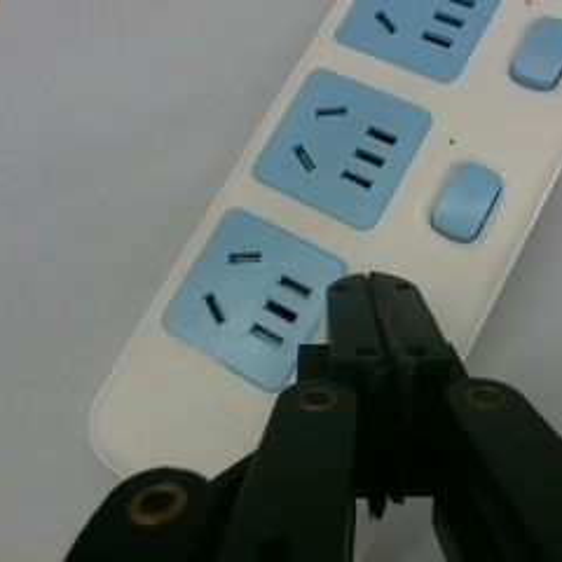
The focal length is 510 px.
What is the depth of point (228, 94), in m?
0.17
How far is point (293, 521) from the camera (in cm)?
5.1
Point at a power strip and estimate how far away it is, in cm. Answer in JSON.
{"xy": [392, 181], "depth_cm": 11.9}
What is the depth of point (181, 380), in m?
0.12
